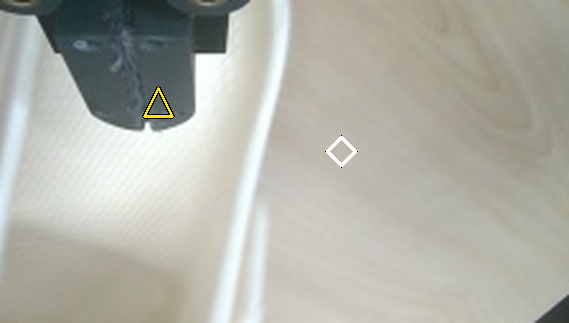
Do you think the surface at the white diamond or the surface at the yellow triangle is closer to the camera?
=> the surface at the yellow triangle
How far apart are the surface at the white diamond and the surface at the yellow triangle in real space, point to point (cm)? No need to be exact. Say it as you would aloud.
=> seventeen centimetres
